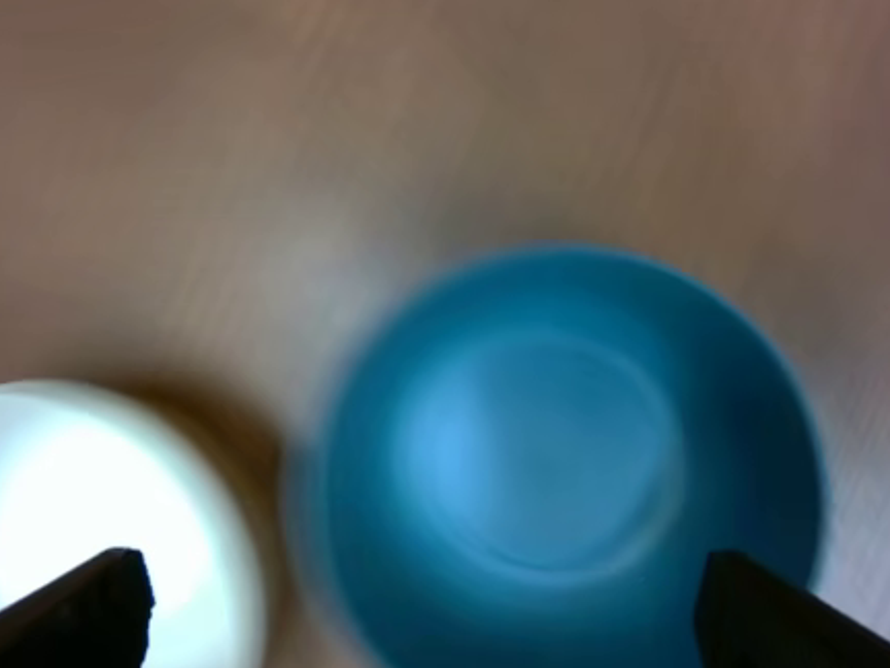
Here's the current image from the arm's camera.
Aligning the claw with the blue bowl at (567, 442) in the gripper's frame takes 6.4 centimetres right and 8.2 centimetres down.
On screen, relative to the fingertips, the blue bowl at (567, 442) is higher.
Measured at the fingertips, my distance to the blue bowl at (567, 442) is 19.5 centimetres.
